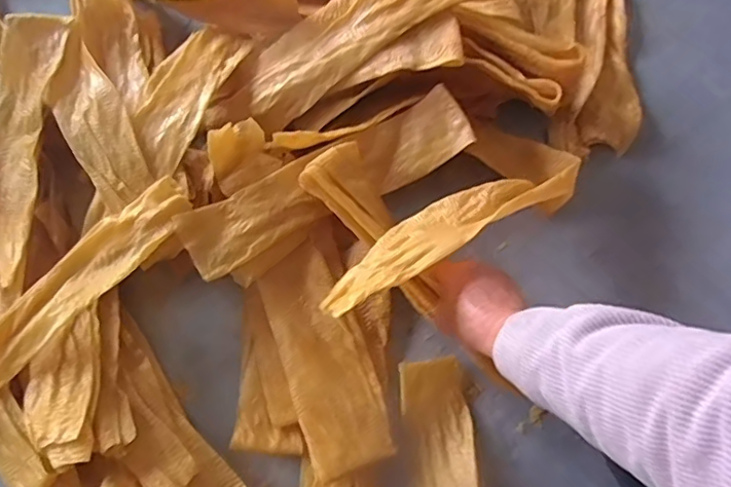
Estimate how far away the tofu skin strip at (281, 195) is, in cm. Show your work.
Edges: (191, 258), (466, 118)
Real size ≈ 34.7 cm
Size in pixels = √((466 - 191)² + (258 - 118)²) = 309 px
Focal length ≈ 580 px
Depth = focal length · real size / size in pixels = 580 · 34.7 / 309 = 65.1 cm
